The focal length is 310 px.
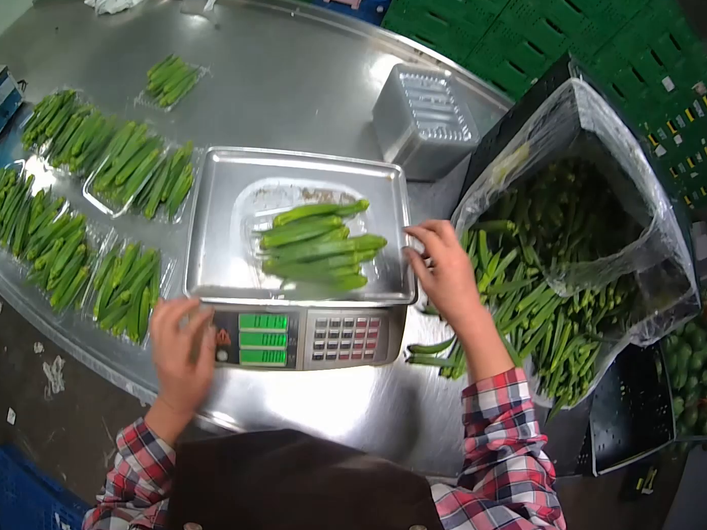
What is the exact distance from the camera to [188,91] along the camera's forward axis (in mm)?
562

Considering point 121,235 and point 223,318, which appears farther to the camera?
point 121,235

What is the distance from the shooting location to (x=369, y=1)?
1540mm

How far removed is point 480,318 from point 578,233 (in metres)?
0.450

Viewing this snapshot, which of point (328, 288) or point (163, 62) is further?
point (163, 62)

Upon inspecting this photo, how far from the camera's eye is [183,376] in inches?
10.71

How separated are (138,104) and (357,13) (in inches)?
72.56

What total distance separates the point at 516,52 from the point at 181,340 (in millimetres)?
2057

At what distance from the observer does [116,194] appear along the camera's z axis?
41.7 centimetres

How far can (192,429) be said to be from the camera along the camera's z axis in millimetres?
384

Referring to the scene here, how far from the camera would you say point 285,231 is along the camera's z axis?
41.8 centimetres

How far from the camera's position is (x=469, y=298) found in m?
0.344

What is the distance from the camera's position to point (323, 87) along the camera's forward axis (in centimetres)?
67.8

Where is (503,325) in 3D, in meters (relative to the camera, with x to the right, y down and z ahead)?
(0.323, 0.129, 0.607)

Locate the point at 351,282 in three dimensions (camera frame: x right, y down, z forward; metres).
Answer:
(-0.003, 0.024, 0.433)

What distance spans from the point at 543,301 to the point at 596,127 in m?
0.397

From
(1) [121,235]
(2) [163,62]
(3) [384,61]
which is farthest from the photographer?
(3) [384,61]

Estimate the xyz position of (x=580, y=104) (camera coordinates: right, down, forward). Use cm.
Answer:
(33.7, -23.1, 32.1)

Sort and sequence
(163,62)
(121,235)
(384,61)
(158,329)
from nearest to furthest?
(158,329)
(121,235)
(163,62)
(384,61)

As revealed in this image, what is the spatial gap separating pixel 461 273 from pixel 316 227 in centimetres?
20.4

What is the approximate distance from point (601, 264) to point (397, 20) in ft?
5.606

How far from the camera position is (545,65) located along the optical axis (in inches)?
53.07
